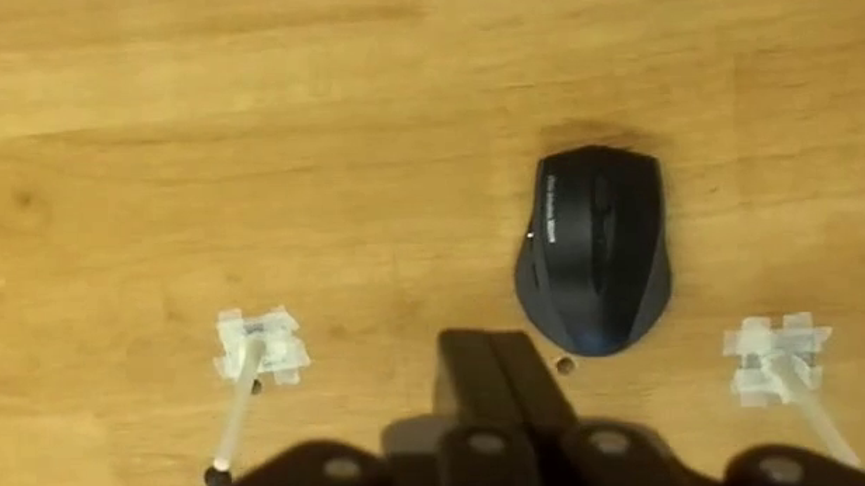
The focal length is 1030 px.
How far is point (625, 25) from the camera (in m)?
0.460
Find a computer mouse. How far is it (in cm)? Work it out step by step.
Pixel: (594, 249)
Opposite edges: (593, 146), (593, 357)
Span in the image = 357 - 146 = 211 px
Real span ≈ 10.5 cm
Depth = focal length · real span / span in the image = 1030 · 10.5 / 211 = 51.3 cm
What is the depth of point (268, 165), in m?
0.502
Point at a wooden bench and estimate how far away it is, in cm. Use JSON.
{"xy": [259, 125], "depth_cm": 49.6}
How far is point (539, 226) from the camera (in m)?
0.486
